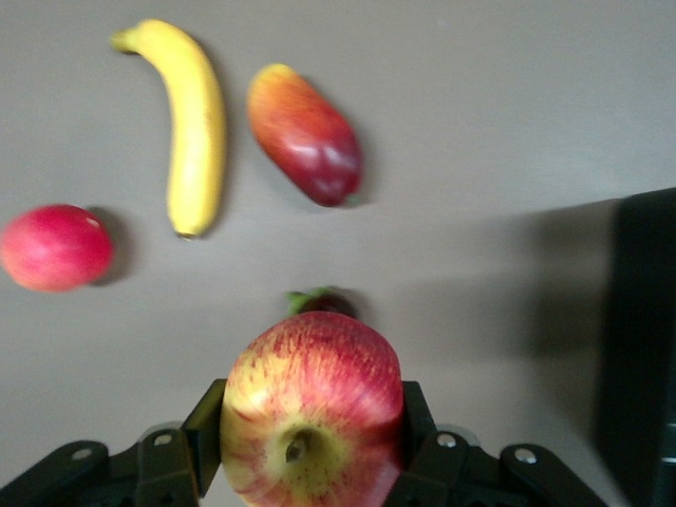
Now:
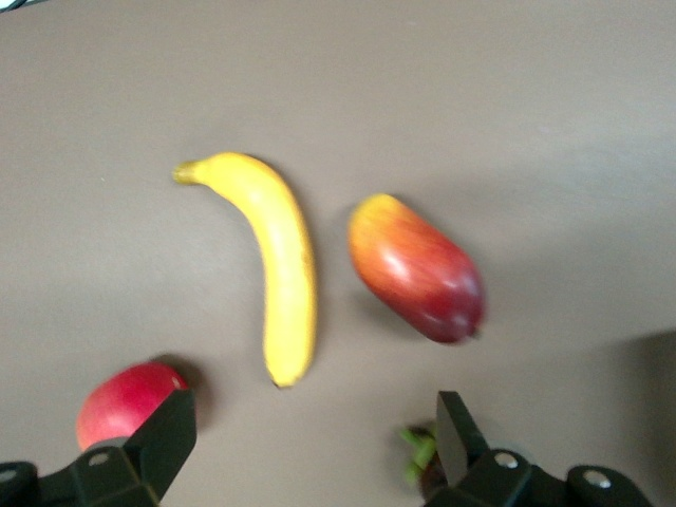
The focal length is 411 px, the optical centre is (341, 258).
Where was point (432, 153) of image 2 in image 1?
[339, 38]
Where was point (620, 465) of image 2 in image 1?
[482, 346]
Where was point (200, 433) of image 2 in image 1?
[117, 281]
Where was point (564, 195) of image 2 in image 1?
[455, 87]
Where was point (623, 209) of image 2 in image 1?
[508, 105]
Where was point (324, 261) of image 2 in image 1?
[235, 131]
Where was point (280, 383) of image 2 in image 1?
[182, 232]
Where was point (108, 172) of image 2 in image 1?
[54, 34]
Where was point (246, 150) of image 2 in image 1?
[176, 24]
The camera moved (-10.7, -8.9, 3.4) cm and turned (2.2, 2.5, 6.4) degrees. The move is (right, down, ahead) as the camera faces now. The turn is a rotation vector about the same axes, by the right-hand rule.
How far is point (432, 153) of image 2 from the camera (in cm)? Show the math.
In image 1: (339, 38)
Lens distortion: small
With the camera's turn undone = (339, 38) rotated by (-2.2, -2.5, -6.4) degrees = (298, 60)
Parallax in x = 298 - 432 = -134 px
Pixels from centre = 298 - 341 = -43 px
Depth = (focal length × move right - pixels from centre × move ahead) / parallax = (411 × (-10.7) - (-43) × 3.4) / (-134) = (-4397.7 - (-146.2)) / (-134) = -4251.5 / (-134) = 31.7 cm
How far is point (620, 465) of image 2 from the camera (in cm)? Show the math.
In image 1: (482, 346)
Lens distortion: small
With the camera's turn undone = (482, 346) rotated by (-2.2, -2.5, -6.4) degrees = (473, 346)
Parallax in x = 473 - 620 = -147 px
Pixels from centre = 473 - 341 = 132 px
Depth = (focal length × move right - pixels from centre × move ahead) / parallax = (411 × (-10.7) - 132 × 3.4) / (-147) = (-4397.7 - 448.8) / (-147) = -4846.5 / (-147) = 33.0 cm
